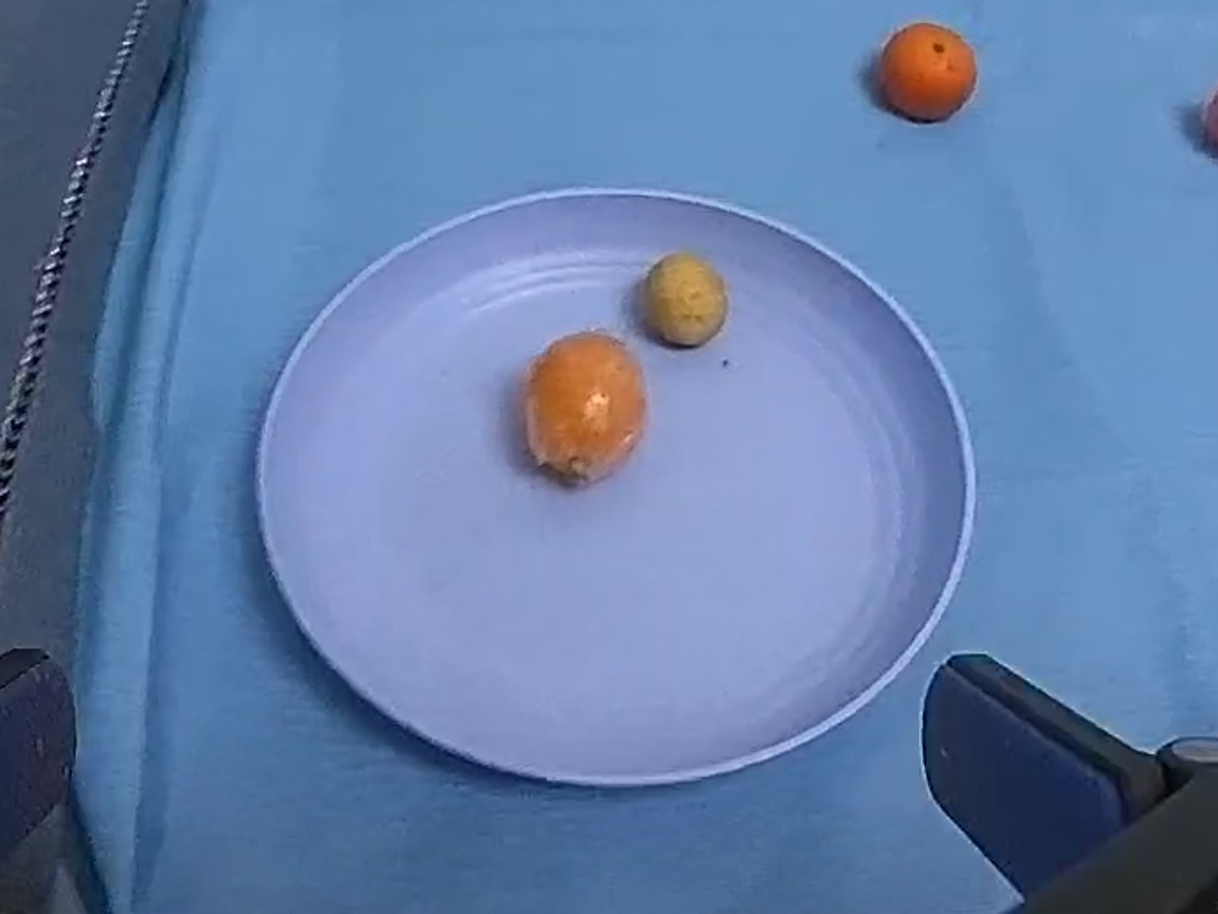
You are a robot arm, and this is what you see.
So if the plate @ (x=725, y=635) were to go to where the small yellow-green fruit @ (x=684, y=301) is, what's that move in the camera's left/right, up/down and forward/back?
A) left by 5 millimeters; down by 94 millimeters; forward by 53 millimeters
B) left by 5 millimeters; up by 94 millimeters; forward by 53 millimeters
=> B)
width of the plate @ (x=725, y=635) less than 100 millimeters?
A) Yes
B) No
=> B)
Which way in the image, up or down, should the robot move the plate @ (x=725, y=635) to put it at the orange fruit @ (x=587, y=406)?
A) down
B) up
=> B)
